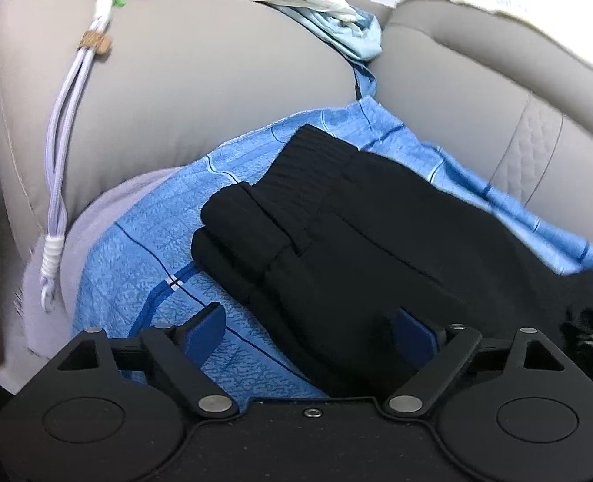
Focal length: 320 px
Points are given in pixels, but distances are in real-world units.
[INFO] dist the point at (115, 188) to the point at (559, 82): 77.7cm
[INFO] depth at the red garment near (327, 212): not in frame
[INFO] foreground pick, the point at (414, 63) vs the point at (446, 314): the point at (446, 314)
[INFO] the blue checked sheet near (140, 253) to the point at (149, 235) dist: 1.5cm
